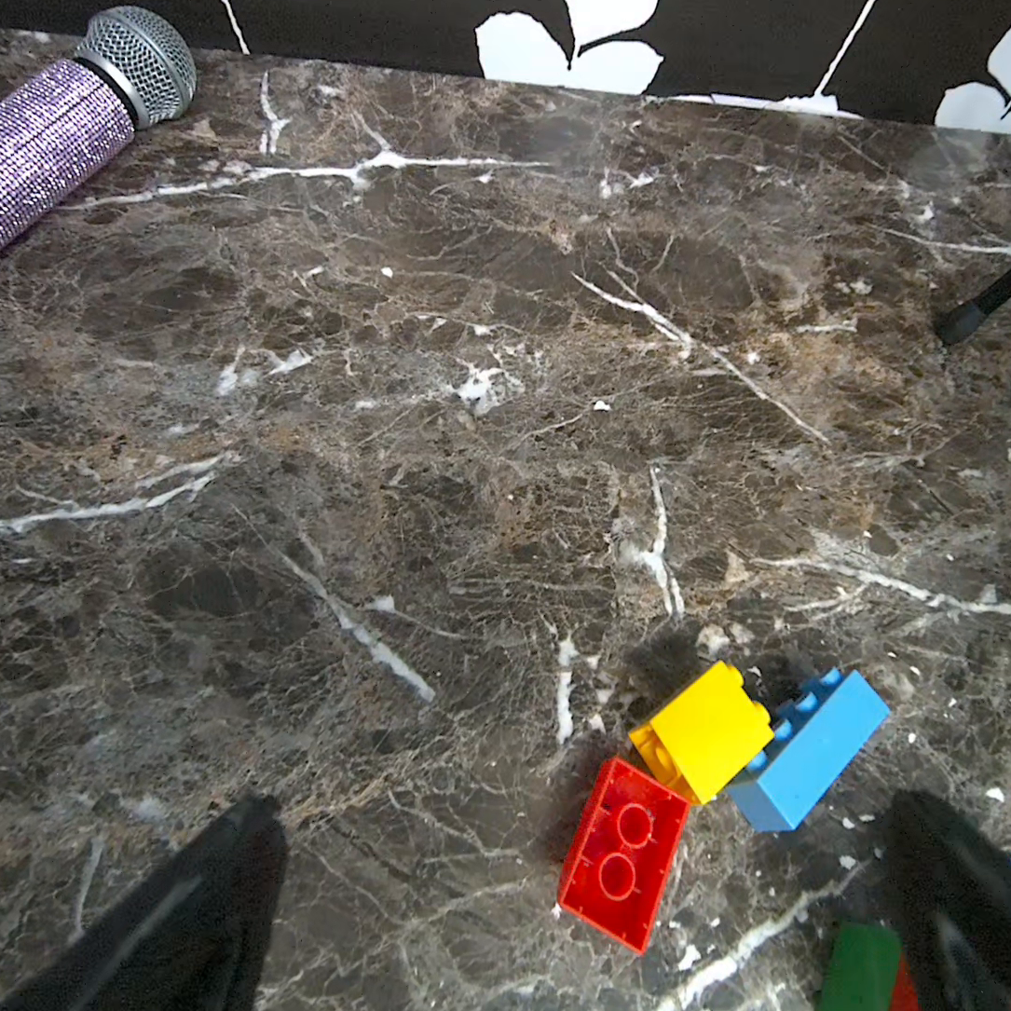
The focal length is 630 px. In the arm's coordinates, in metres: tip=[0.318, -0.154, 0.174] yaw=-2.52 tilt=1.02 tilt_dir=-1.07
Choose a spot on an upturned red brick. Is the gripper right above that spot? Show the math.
Upturned red brick: pixel (624, 852)
Where the gripper would land: (488, 848)
Offset right in the picture: about 0.047 m
Offset up in the picture: about -0.002 m
Picture right, in the arm's axes = (cos(yaw), sin(yaw)) = (cos(-2.52), sin(-2.52)) = (-0.813, -0.582)
Picture up, in the arm's axes = (-sin(yaw), cos(yaw)) = (0.582, -0.813)
Move = offset right * picture right + offset up * picture up = 0.047 * (-0.813, -0.582) + (-0.002) * (0.582, -0.813) = (-0.039, -0.026) m
New position = tip + move = (0.318, -0.154) + (-0.039, -0.026) = (0.279, -0.180) m
Distance to move = sqrt((-0.039)^2 + (-0.026)^2) = 0.047 m
Lined up (within 0.02 m)? 0.047 >= 0.02, so no
